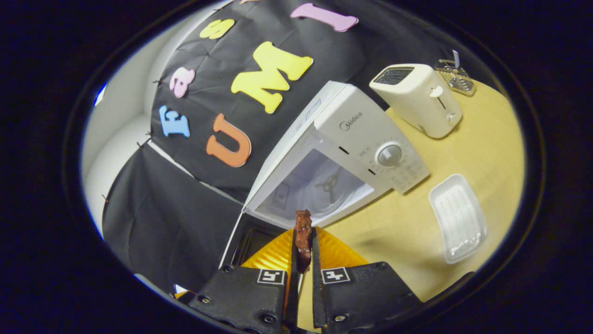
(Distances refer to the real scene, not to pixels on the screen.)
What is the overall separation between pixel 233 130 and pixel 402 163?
78.4 centimetres

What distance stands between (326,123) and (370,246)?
0.975 ft

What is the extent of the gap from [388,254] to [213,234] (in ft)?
3.036

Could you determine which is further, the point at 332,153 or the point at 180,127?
the point at 180,127

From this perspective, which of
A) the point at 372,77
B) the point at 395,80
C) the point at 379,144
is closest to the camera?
the point at 379,144

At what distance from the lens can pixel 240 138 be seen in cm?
74.8

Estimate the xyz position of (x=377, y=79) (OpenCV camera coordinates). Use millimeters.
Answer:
(242, -321, 319)

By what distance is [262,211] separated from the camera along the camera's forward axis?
1.229 feet

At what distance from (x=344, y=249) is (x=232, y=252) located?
0.286 metres

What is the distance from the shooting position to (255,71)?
52.9 cm

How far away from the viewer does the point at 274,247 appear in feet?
0.324

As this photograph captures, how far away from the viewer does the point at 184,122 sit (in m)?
0.720

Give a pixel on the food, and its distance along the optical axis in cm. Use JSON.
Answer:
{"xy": [303, 239], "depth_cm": 10.9}

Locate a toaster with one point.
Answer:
(419,97)

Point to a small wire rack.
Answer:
(454, 76)

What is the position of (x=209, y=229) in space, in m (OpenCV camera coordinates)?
(-0.555, 0.410, 0.734)

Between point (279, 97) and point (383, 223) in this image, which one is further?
point (279, 97)

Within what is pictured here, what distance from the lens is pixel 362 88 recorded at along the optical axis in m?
0.499

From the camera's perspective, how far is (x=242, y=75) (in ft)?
1.796

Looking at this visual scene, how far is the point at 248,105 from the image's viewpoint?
0.643 metres
